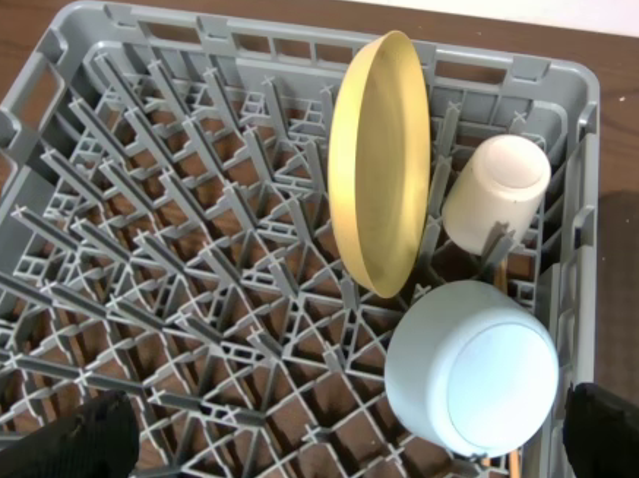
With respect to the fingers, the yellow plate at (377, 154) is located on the right.
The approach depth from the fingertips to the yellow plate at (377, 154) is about 29.4 cm.
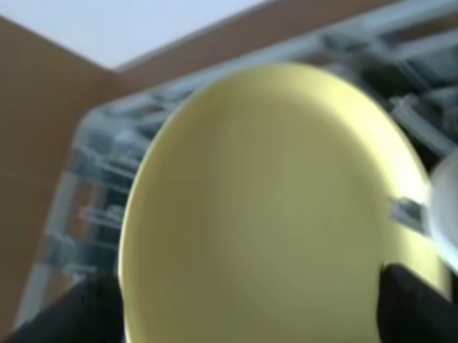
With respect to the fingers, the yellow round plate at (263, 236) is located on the right.
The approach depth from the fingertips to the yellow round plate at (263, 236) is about 10.8 cm.
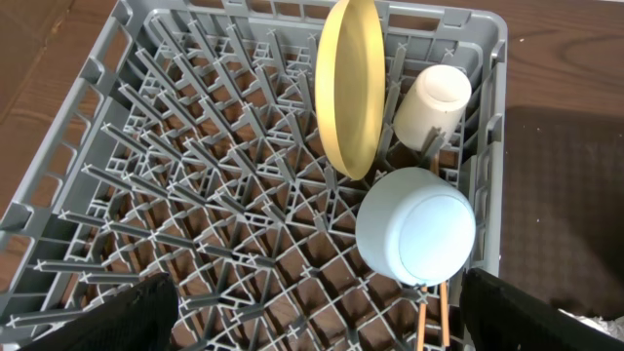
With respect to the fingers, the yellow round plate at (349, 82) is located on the right.
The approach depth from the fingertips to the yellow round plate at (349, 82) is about 28.1 cm.
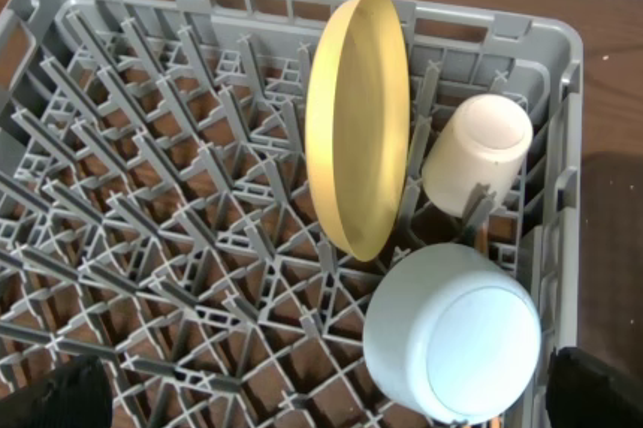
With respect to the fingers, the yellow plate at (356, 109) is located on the right.
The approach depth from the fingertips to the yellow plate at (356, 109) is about 29.6 cm.
